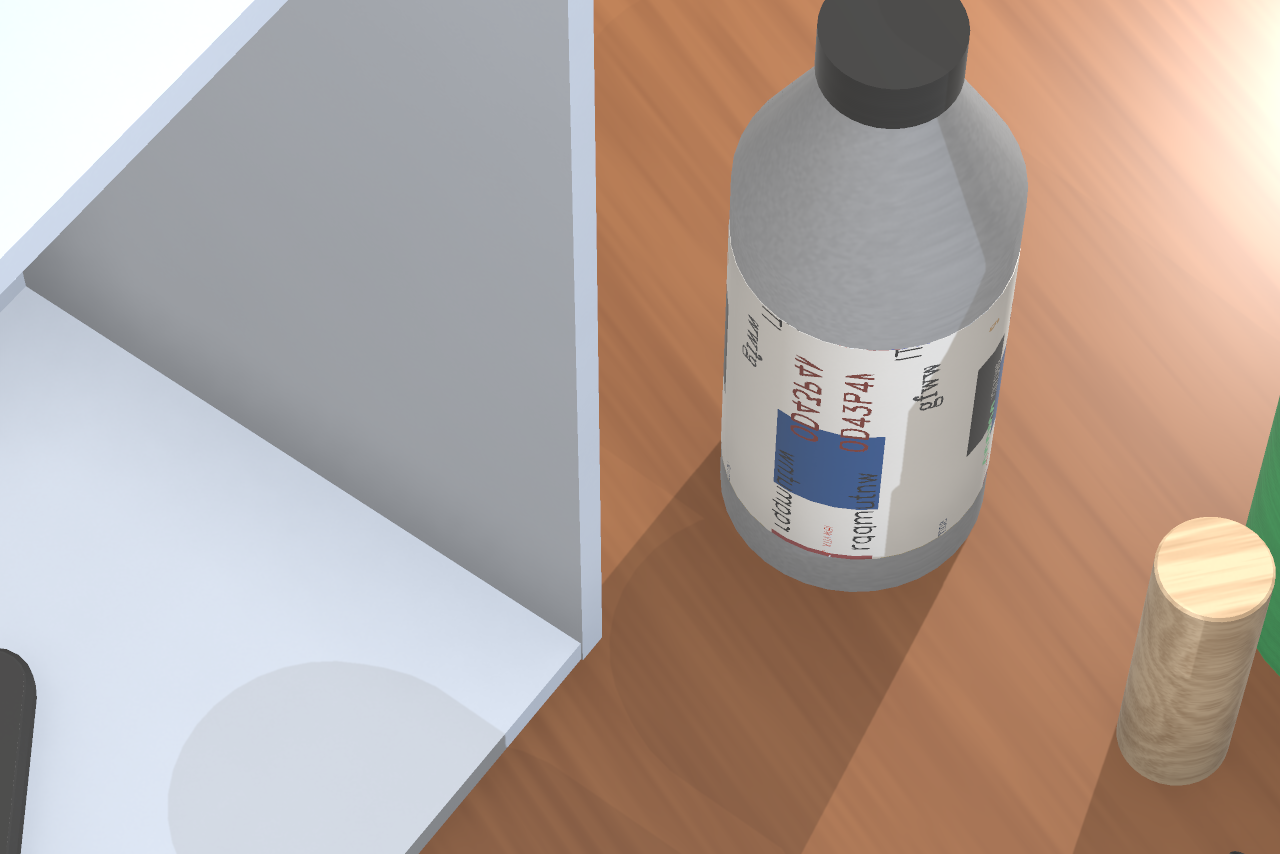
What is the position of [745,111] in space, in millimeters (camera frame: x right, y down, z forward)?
(26, -78, 970)

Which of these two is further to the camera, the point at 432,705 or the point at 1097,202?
the point at 1097,202

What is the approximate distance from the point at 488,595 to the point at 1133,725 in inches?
5.81

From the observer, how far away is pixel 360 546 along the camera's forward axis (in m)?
0.897

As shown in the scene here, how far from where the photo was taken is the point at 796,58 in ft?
3.212

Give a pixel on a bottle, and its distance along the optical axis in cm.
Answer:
(868,301), 79.8 cm

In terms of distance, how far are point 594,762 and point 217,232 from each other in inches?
5.71

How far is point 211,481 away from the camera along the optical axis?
906mm

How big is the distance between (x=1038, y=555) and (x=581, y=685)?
0.361 feet

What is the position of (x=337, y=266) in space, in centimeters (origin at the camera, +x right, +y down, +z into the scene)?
(-6.3, -3.3, 82.0)

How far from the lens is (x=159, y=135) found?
82.7cm

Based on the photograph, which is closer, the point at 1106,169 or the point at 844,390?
the point at 844,390

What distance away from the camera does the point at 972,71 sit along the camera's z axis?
977 millimetres

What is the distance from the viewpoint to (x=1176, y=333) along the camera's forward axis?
0.936 metres

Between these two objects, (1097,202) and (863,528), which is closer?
(863,528)

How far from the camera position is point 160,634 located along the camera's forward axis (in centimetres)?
88.4

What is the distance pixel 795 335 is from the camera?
0.817 metres
